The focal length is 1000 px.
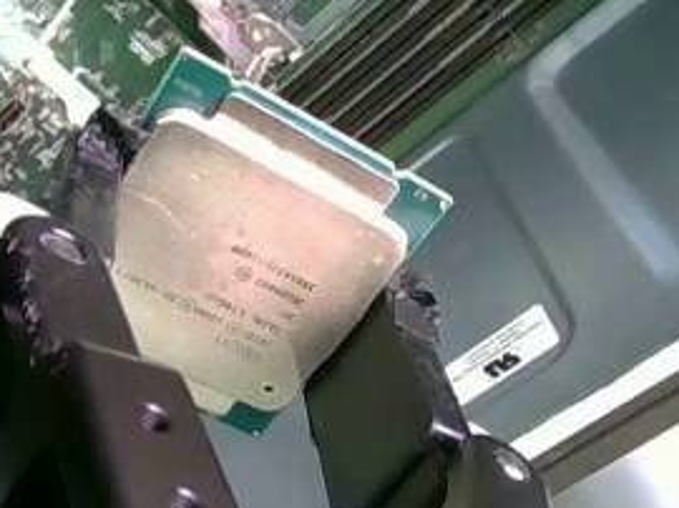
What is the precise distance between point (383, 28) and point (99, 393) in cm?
24.7

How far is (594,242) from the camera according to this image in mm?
259

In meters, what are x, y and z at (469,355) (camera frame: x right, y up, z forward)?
(0.032, -0.026, 0.261)

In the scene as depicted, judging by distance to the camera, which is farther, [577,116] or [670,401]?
[577,116]

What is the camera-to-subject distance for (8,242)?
0.115 m

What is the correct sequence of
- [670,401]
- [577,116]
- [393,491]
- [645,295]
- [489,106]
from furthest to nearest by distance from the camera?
1. [489,106]
2. [577,116]
3. [645,295]
4. [670,401]
5. [393,491]

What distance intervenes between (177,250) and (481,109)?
20.8 cm

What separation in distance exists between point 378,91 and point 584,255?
0.100m

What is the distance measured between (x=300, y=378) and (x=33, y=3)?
0.193m

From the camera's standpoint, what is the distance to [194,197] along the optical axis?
142 millimetres

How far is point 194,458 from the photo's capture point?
86mm

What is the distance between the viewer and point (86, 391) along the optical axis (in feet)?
0.284

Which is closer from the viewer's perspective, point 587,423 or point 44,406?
point 44,406

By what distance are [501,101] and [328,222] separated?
0.198 m

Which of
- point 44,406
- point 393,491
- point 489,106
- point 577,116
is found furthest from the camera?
point 489,106

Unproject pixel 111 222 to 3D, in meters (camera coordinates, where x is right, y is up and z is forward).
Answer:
(-0.032, 0.005, 0.139)

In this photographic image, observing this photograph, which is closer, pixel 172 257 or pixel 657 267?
pixel 172 257

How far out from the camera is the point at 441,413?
5.24 inches

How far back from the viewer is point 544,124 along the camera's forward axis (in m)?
0.309

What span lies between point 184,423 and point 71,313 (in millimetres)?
21

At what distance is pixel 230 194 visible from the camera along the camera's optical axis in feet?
0.467

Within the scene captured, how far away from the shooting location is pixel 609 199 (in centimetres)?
26.7

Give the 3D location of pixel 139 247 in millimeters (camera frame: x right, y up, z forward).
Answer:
(-29, 1, 143)
